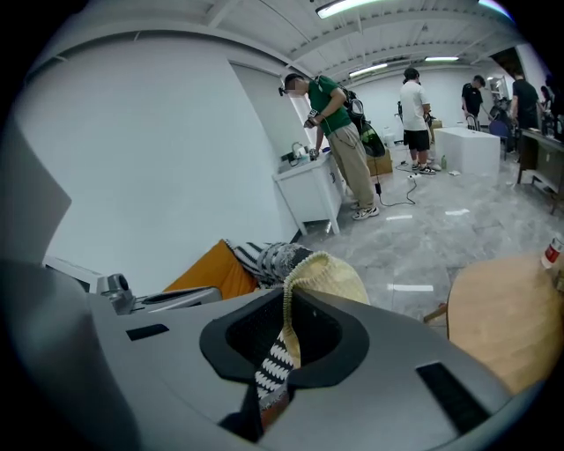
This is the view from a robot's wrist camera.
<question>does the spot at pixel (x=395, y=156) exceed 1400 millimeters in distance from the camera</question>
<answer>yes</answer>
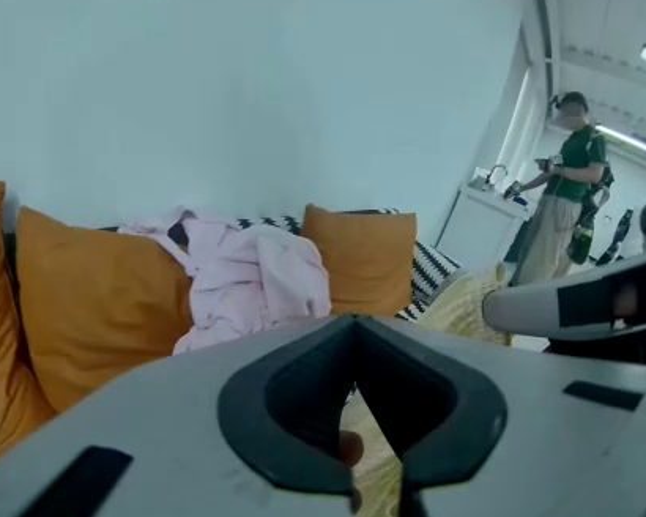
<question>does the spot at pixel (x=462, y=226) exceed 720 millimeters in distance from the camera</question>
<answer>yes</answer>
